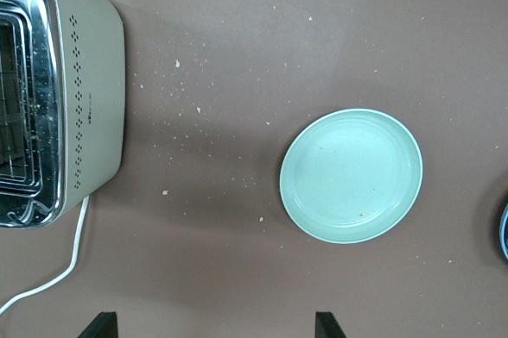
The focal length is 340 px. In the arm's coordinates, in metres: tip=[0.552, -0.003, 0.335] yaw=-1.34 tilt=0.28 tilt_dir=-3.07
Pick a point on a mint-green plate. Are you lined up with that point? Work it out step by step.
Mint-green plate: pixel (352, 171)
Going straight down, the gripper lands at: (241, 151)
Offset right in the picture ≈ 0.159 m
Offset up in the picture ≈ -0.030 m
Picture right, in the arm's axes = (cos(yaw), sin(yaw)) = (cos(-1.34), sin(-1.34)) = (0.229, -0.973)
Picture up, in the arm's axes = (-sin(yaw), cos(yaw)) = (0.973, 0.229)
Move = offset right × picture right + offset up × picture up = 0.159 × (0.229, -0.973) + (-0.030) × (0.973, 0.229) = (0.007, -0.162) m
Target = tip + move = (0.552, -0.003) + (0.007, -0.162) = (0.559, -0.165) m
Length of the move = √(0.007² + (-0.162)²) = 0.162 m
Lined up (within 0.02 m)? 0.162 ≥ 0.02, so no
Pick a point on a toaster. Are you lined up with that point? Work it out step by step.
Toaster: pixel (42, 42)
Going straight down, the gripper lands at: (241, 151)
Offset right in the picture ≈ -0.155 m
Offset up in the picture ≈ 0.138 m
Picture right, in the arm's axes = (cos(yaw), sin(yaw)) = (cos(-1.34), sin(-1.34)) = (0.229, -0.973)
Picture up, in the arm's axes = (-sin(yaw), cos(yaw)) = (0.973, 0.229)
Move = offset right × picture right + offset up × picture up = -0.155 × (0.229, -0.973) + 0.138 × (0.973, 0.229) = (0.099, 0.182) m
Target = tip + move = (0.552, -0.003) + (0.099, 0.182) = (0.651, 0.179) m
Length of the move = √(0.099² + 0.182²) = 0.207 m
Lined up (within 0.02 m)? 0.207 ≥ 0.02, so no
